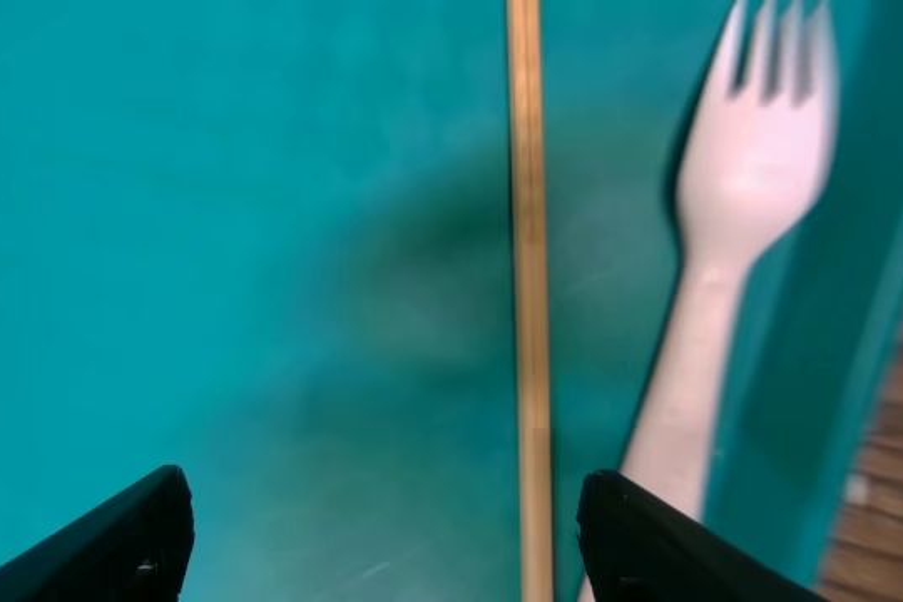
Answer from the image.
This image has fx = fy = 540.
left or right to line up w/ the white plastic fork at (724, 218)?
Right, as far as I can tell.

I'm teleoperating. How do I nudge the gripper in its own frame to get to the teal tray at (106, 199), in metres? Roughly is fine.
Using the gripper's own axes, the move from the fingertips to the teal tray at (106, 199) is 0.08 m to the left, 0.03 m up and 0.08 m forward.

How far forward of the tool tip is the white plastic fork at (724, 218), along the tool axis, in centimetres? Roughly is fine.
The white plastic fork at (724, 218): 4 cm.

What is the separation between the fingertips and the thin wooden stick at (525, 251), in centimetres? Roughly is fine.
About 7 cm.

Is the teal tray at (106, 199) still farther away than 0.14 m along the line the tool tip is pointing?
No.

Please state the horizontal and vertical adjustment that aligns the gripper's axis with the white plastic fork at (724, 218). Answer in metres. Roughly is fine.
It's 0.07 m to the right and 0.04 m up in the gripper's frame.

